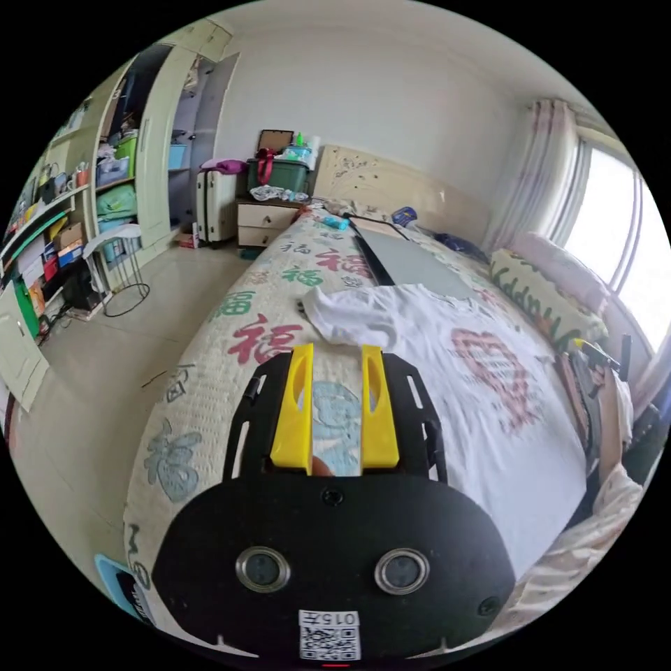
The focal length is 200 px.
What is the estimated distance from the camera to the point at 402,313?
569 mm

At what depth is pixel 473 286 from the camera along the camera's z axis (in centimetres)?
109.6

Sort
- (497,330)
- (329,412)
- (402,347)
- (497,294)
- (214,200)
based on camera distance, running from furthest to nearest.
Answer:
(214,200) → (497,294) → (497,330) → (402,347) → (329,412)

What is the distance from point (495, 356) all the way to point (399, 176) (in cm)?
272.9

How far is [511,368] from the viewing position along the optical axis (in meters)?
0.513

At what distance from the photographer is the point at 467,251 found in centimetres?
219.6

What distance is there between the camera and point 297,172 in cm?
174.4

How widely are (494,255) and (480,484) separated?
218.8cm

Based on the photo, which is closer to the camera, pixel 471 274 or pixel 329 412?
pixel 329 412

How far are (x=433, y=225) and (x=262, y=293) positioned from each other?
2.923 m

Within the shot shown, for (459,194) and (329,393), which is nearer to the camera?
(329,393)

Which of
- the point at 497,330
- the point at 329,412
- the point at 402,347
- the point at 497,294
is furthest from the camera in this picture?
the point at 497,294

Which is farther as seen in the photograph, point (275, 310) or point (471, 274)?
point (471, 274)

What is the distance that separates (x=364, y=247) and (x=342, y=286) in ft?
1.896

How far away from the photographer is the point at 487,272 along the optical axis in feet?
6.172

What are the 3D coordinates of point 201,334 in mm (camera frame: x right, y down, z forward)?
(-305, -17, 375)

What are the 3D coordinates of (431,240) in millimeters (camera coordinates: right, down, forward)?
(1111, -1215, 2024)

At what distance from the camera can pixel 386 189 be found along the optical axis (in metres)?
2.126

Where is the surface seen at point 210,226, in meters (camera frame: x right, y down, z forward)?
(-1.649, -1.484, 1.950)

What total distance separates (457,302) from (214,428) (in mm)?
911

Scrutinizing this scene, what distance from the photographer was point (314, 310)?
50.1 centimetres

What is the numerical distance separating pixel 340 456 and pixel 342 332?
27.1cm

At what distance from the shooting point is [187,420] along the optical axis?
239 millimetres
